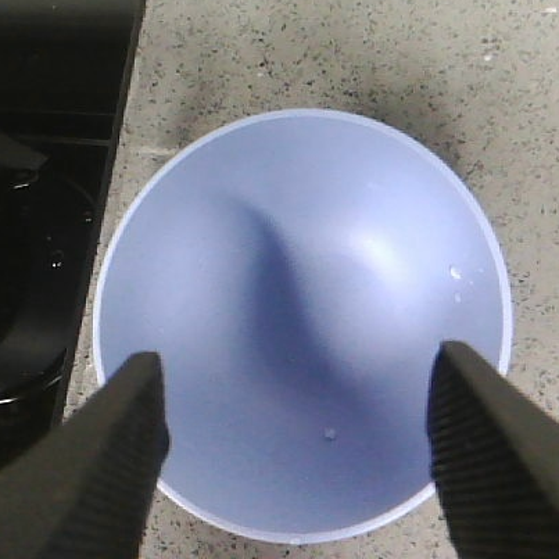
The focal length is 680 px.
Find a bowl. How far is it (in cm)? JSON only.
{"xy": [301, 257], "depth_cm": 30.3}
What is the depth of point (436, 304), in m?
0.267
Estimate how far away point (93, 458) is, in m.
0.080
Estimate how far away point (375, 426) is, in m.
0.261
